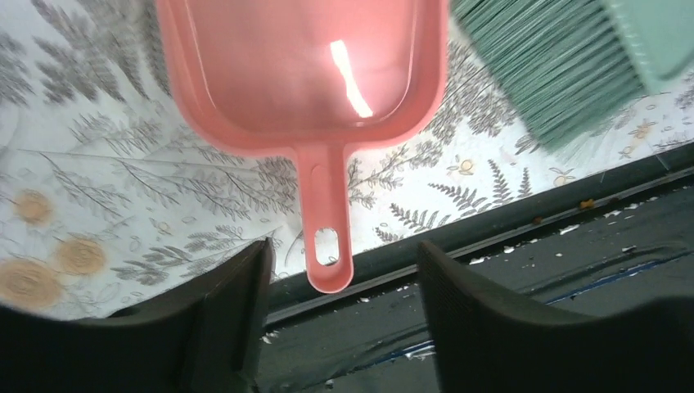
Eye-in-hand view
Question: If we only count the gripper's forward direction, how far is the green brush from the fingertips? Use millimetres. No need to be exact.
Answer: 127

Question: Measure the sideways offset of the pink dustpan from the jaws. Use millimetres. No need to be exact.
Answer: left: 22

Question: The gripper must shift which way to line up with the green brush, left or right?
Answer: right

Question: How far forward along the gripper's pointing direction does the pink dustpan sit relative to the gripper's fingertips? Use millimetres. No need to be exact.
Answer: 102

